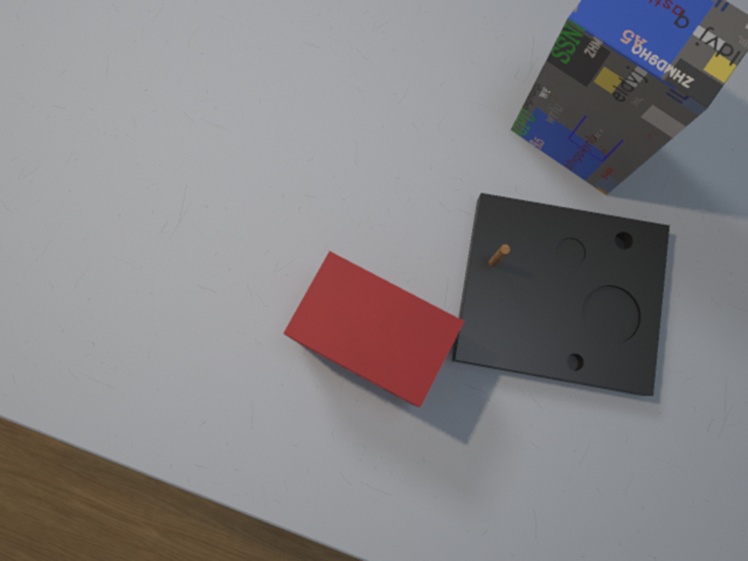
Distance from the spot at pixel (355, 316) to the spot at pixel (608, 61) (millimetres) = 232
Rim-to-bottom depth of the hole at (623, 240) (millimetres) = 18
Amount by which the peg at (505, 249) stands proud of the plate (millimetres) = 48
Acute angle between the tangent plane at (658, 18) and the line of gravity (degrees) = 90
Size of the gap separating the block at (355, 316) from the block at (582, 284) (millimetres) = 5
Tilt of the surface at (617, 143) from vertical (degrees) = 0
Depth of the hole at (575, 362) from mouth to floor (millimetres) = 15
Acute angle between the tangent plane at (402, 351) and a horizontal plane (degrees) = 0
